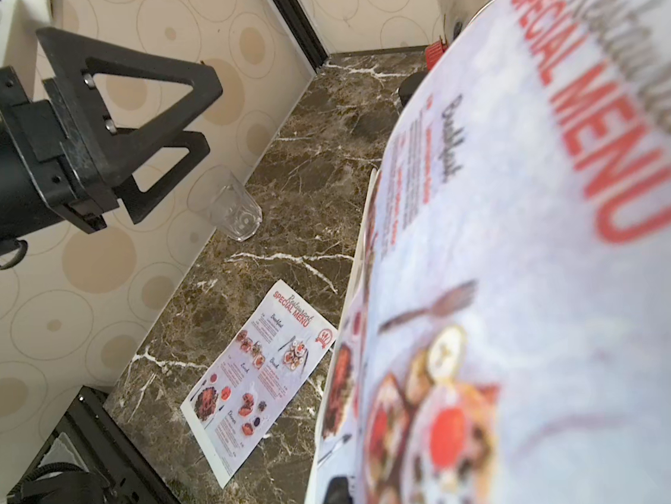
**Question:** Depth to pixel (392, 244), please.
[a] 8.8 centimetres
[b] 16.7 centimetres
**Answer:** a

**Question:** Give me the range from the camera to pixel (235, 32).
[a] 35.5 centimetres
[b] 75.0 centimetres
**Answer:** b

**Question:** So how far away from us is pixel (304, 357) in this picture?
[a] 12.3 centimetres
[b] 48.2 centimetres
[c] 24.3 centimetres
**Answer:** b

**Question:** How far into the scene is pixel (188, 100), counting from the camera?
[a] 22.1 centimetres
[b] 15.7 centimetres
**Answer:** a

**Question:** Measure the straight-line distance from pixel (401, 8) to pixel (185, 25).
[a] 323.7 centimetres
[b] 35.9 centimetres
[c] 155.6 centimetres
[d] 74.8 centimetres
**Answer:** b

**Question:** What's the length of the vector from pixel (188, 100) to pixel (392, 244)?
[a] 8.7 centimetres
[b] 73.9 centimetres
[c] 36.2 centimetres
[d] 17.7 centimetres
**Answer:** d

